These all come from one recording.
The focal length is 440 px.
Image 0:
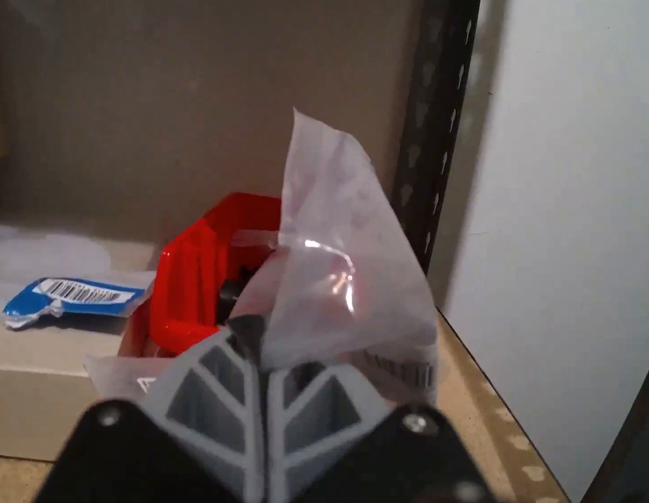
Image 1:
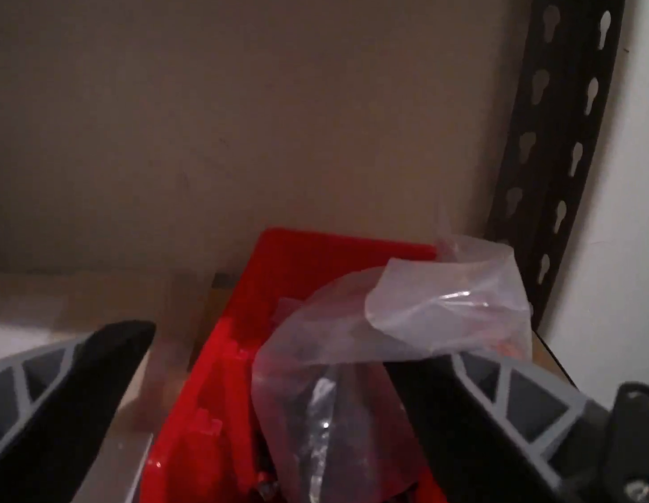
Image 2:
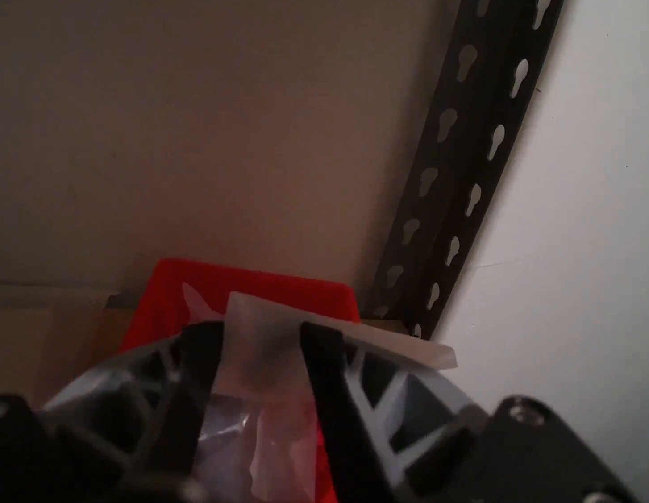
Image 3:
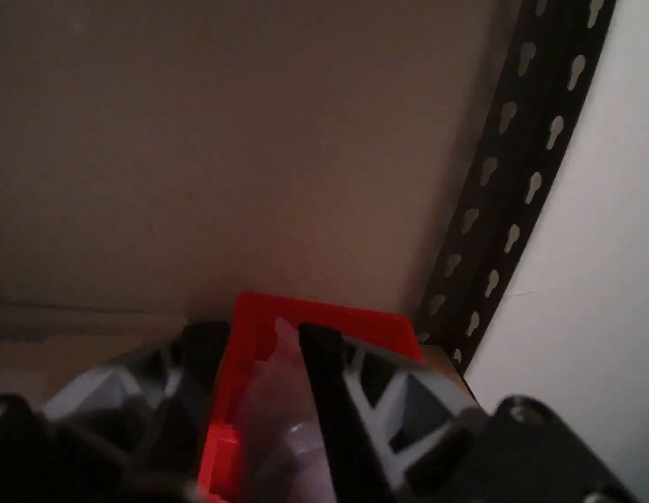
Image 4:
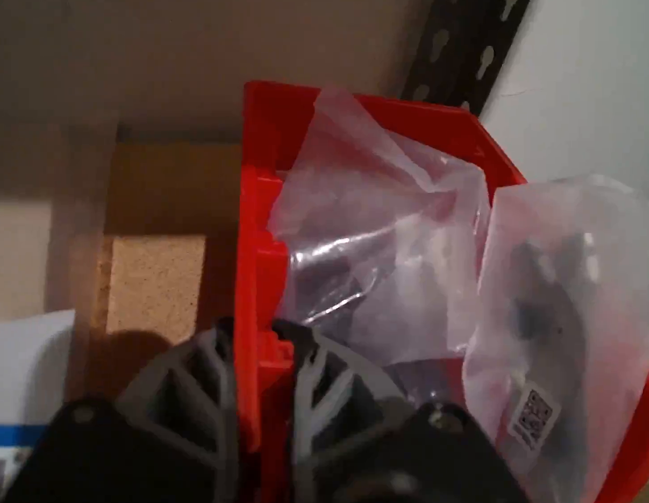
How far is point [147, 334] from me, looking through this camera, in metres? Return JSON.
{"value_m": 0.162}

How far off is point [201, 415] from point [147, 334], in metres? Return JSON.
{"value_m": 0.090}

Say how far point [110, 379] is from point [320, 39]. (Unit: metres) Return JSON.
{"value_m": 0.224}

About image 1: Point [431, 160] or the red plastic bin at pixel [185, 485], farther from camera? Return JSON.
{"value": "point [431, 160]"}

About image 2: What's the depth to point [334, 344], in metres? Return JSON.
{"value_m": 0.112}

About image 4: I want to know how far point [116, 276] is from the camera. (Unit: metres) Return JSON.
{"value_m": 0.179}

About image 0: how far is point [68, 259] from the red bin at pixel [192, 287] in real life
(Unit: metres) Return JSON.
{"value_m": 0.082}

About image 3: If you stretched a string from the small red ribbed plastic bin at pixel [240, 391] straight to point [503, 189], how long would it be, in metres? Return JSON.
{"value_m": 0.218}

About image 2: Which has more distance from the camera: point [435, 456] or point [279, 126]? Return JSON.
{"value": "point [279, 126]"}

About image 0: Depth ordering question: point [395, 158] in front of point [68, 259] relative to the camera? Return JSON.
{"value": false}

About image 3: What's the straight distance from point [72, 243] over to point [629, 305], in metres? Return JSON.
{"value_m": 0.513}

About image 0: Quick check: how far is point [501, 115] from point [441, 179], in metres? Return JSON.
{"value_m": 0.098}

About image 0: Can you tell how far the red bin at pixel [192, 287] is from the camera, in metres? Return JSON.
{"value_m": 0.238}

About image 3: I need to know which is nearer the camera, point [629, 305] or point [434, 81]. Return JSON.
{"value": "point [434, 81]"}

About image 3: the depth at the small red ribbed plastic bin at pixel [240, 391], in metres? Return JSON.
{"value_m": 0.201}

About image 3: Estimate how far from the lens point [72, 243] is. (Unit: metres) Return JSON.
{"value_m": 0.285}

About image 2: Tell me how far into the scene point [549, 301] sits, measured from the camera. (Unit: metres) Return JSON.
{"value_m": 0.407}

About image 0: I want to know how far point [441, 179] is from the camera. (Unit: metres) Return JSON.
{"value_m": 0.400}

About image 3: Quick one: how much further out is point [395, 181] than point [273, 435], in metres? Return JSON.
{"value_m": 0.127}

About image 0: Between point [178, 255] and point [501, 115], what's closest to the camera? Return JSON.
{"value": "point [178, 255]"}

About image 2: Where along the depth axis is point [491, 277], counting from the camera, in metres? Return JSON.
{"value_m": 0.372}

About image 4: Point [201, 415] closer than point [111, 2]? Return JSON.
{"value": true}

